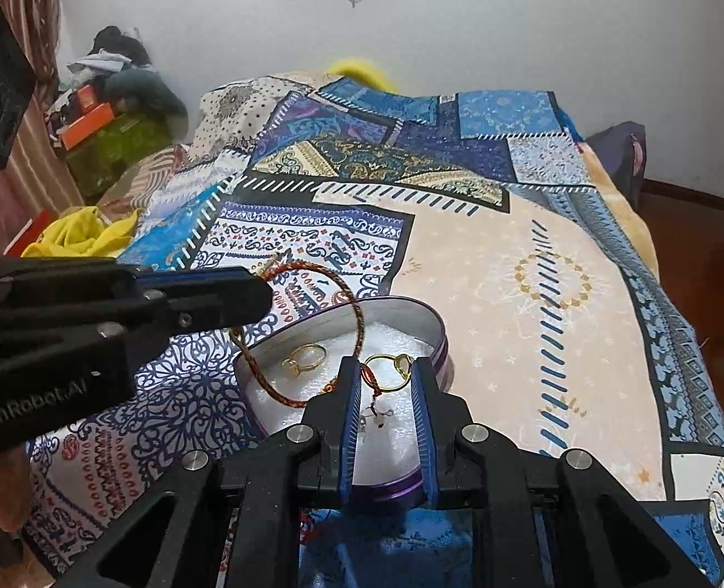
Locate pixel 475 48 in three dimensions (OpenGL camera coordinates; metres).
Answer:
(0.417, 0.924, -0.990)

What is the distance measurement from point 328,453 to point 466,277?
163mm

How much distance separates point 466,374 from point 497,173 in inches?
15.60

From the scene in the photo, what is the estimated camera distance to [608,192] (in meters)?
0.394

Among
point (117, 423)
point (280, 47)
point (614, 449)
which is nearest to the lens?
point (614, 449)

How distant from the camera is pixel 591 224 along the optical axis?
1.084 ft

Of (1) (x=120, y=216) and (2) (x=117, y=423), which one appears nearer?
(2) (x=117, y=423)

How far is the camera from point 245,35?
3.571 ft

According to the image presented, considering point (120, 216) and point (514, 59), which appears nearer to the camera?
point (120, 216)

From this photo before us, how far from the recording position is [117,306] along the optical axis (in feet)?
0.240

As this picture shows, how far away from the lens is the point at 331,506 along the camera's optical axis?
6.7 centimetres

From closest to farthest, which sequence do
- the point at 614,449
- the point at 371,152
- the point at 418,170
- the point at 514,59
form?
the point at 614,449 < the point at 418,170 < the point at 371,152 < the point at 514,59

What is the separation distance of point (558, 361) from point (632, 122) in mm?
1348

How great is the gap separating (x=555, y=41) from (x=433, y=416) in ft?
4.707

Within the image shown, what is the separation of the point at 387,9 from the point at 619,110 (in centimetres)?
103.0

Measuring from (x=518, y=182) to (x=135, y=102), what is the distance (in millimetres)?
1671

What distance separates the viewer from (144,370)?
7.34 inches

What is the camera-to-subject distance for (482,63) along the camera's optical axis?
1025mm

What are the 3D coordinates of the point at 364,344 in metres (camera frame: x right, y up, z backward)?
(0.001, -0.025, -0.169)

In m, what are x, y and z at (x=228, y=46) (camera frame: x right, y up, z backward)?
(-0.606, 1.083, -1.129)

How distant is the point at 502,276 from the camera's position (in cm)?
20.4

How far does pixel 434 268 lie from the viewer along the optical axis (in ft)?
0.737

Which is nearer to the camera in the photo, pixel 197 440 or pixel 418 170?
pixel 197 440
